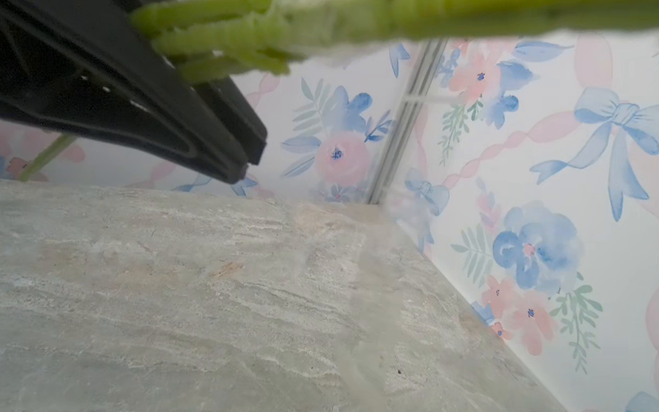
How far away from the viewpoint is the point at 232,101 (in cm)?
10.5

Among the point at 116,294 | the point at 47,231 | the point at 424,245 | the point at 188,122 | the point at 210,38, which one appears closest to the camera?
the point at 210,38

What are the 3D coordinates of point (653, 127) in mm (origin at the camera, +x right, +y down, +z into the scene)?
(434, -99, 436)

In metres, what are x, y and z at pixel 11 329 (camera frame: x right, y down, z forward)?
(-0.290, 0.109, 0.377)

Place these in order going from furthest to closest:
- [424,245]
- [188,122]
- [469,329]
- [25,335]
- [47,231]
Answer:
[424,245] > [469,329] > [47,231] > [25,335] > [188,122]

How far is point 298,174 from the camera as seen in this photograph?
0.80 m

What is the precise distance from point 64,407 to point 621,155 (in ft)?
2.24

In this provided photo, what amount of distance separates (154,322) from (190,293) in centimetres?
5.8

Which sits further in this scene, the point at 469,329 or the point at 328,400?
the point at 469,329

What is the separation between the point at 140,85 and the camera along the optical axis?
0.305 feet

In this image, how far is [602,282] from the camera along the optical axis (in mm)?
472

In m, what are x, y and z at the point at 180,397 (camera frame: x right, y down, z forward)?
(-0.139, 0.171, 0.359)

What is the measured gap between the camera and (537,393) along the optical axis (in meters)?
0.48

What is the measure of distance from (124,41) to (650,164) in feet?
1.93

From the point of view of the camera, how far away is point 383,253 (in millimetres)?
688

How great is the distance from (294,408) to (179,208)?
0.36 metres

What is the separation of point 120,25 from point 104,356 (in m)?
0.37

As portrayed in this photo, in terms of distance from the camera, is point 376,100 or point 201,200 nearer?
point 201,200

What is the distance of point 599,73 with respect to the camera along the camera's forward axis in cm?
49.9

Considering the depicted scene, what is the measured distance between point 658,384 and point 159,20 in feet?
2.03

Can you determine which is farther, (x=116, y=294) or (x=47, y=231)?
(x=47, y=231)

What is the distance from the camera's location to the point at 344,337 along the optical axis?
1.574 ft

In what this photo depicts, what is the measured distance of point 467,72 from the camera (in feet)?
2.31
